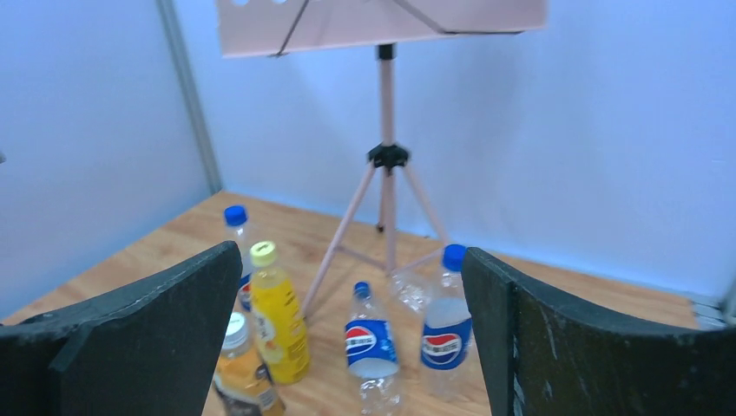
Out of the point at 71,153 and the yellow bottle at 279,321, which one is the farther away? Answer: Looks like the point at 71,153.
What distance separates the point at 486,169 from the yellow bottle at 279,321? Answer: I'd say 48cm.
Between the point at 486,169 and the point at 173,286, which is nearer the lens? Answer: The point at 173,286, it seems.
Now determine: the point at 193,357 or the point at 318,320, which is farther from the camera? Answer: That would be the point at 318,320.
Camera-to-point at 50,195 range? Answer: Looks like 74cm.
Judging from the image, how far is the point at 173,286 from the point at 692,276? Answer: Around 84cm.
